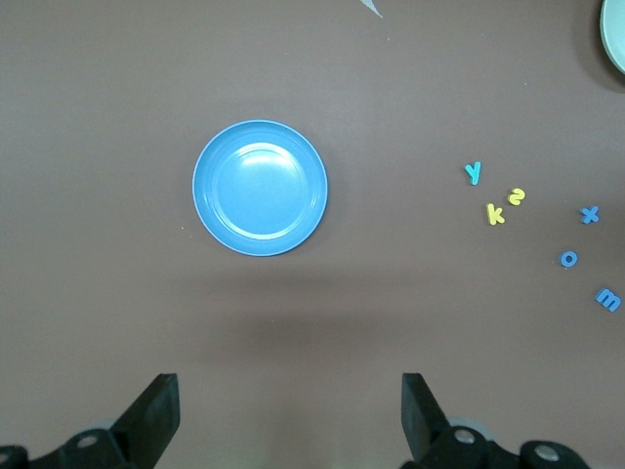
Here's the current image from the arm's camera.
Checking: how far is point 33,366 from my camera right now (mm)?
615 millimetres

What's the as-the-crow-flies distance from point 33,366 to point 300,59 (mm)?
649 millimetres

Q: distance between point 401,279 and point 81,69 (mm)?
575 millimetres

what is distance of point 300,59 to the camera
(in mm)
550 millimetres

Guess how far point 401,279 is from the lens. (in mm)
598 millimetres

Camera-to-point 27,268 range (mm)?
592 millimetres

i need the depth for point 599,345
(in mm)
616 millimetres

